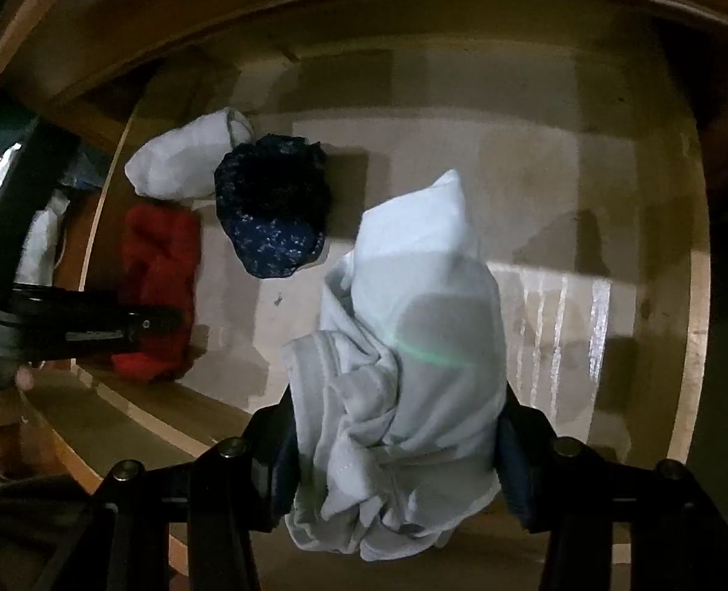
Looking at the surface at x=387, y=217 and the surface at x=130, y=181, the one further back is the surface at x=130, y=181.
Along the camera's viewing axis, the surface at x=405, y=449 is 0.087m out.
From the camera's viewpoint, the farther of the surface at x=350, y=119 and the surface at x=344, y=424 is the surface at x=350, y=119.
